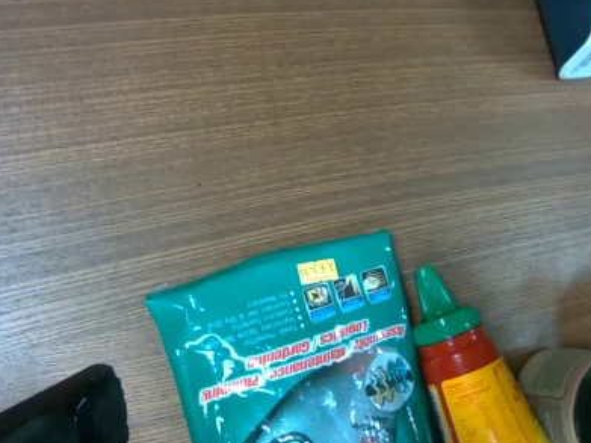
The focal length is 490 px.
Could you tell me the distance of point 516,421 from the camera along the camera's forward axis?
246mm

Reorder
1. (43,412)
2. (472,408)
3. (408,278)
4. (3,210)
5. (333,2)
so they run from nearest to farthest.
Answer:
(43,412) < (472,408) < (3,210) < (408,278) < (333,2)

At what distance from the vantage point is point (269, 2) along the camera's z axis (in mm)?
321

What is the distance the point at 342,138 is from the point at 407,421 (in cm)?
17.4

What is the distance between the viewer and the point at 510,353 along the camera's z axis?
1.005 ft

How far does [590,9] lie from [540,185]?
0.121 metres

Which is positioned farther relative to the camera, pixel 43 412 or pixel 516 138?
pixel 516 138

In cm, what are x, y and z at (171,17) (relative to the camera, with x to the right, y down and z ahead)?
(-7.4, -12.4, 30.9)

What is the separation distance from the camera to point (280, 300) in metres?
0.269

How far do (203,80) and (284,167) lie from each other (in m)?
0.071

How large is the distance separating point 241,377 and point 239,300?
1.56 inches

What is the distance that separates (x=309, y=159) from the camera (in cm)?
30.8

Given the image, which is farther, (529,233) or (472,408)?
(529,233)

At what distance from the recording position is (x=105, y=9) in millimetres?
303

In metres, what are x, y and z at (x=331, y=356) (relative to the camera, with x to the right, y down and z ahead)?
(0.020, 0.073, 0.267)

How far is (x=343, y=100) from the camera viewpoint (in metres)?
0.318

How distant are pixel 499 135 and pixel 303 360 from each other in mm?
207

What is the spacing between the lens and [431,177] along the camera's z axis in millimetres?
319

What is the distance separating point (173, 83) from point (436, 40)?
181 mm

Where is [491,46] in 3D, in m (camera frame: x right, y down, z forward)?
(0.145, -0.130, 0.345)

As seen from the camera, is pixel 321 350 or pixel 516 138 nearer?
pixel 321 350

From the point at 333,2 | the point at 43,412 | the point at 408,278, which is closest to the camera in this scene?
the point at 43,412

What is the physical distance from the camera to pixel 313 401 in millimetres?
263
